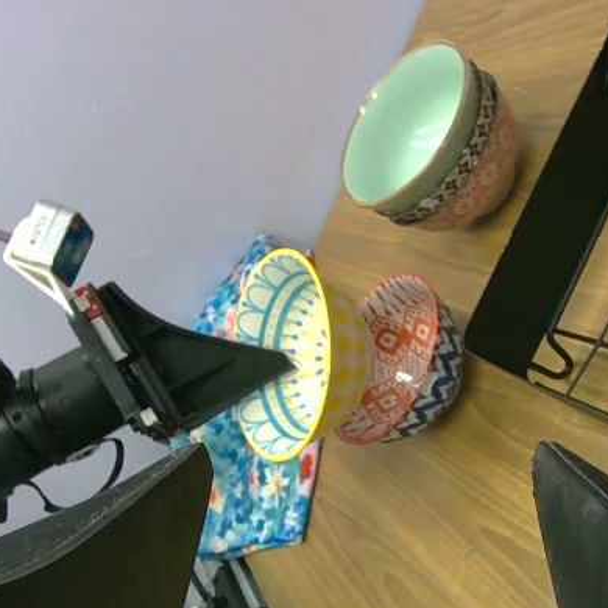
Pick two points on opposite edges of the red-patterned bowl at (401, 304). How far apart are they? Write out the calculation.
Real span ≈ 11.2 cm
Edge pixels: (374, 442), (409, 274)
Span in pixels = √((409 − 374)² + (442 − 274)²) = 172 px
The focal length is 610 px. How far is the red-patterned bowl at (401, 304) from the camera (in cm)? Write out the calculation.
Distance from the camera = focal length × real span ÷ span in pixels = 610 × 11.2 ÷ 172 = 39.7 cm
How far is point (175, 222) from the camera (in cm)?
66.4
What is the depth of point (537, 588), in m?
0.31
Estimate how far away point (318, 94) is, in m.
0.69
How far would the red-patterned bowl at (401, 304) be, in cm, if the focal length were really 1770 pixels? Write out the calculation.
Distance from the camera = focal length × real span ÷ span in pixels = 1770 × 11.2 ÷ 172 = 115.3 cm
